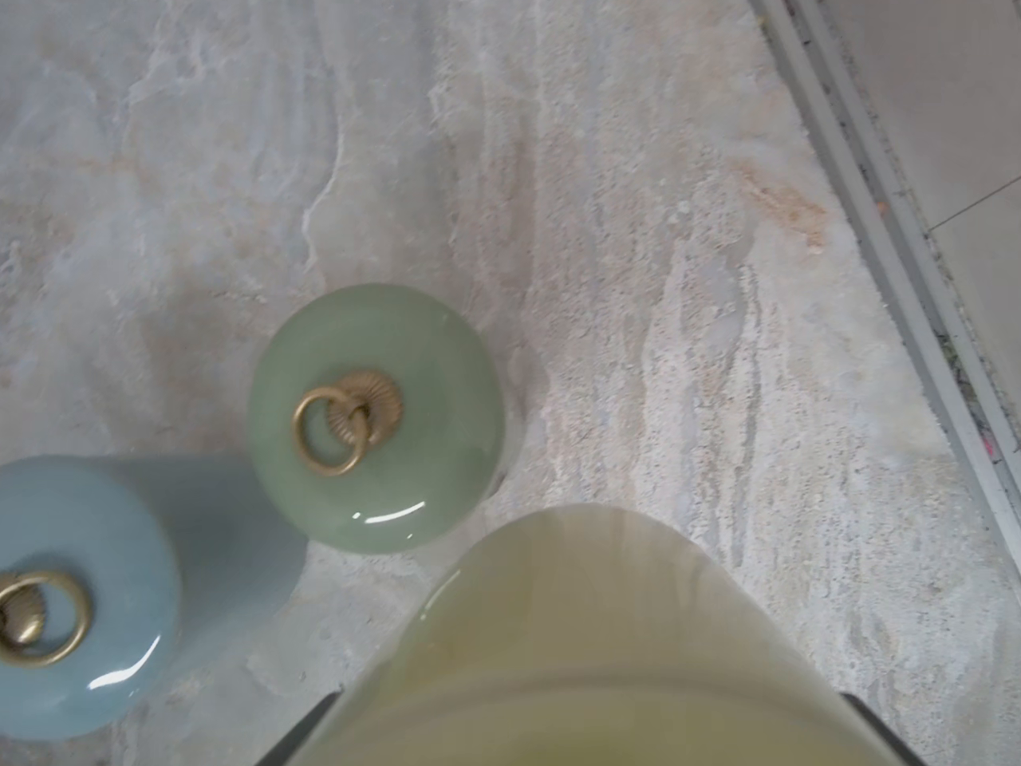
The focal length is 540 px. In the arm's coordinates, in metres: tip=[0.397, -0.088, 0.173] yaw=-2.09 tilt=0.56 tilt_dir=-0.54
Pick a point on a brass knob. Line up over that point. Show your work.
Brass knob: pixel (5, 611)
Where the gripper would land: (587, 553)
Offset right in the picture ≈ -0.167 m
Offset up in the picture ≈ 0.000 m
Picture right, in the arm's axes = (cos(yaw), sin(yaw)) = (cos(-2.09), sin(-2.09)) = (-0.496, -0.868)
Picture up, in the arm's axes = (-sin(yaw), cos(yaw)) = (0.868, -0.496)
Move = offset right * picture right + offset up * picture up = -0.167 * (-0.496, -0.868) + 0.000 * (0.868, -0.496) = (0.083, 0.145) m
New position = tip + move = (0.397, -0.088) + (0.083, 0.145) = (0.480, 0.057) m
Length of the move = sqrt(0.083^2 + 0.145^2) = 0.167 m
Lined up before moving (within 0.02 m)? 0.167 >= 0.02, so no
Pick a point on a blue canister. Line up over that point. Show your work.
Blue canister: pixel (101, 568)
Where the gripper would land: (587, 553)
Offset right in the picture ≈ -0.144 m
Offset up in the picture ≈ 0.011 m, ignoring height (the point only appears below the landing spot because of the viewpoint)
Picture right, in the arm's axes = (cos(yaw), sin(yaw)) = (cos(-2.09), sin(-2.09)) = (-0.496, -0.868)
Picture up, in the arm's axes = (-sin(yaw), cos(yaw)) = (0.868, -0.496)
Move = offset right * picture right + offset up * picture up = -0.144 * (-0.496, -0.868) + 0.011 * (0.868, -0.496) = (0.081, 0.120) m
New position = tip + move = (0.397, -0.088) + (0.081, 0.120) = (0.478, 0.032) m
Length of the move = sqrt(0.081^2 + 0.120^2) = 0.145 m
Lined up before moving (within 0.02 m)? 0.145 >= 0.02, so no
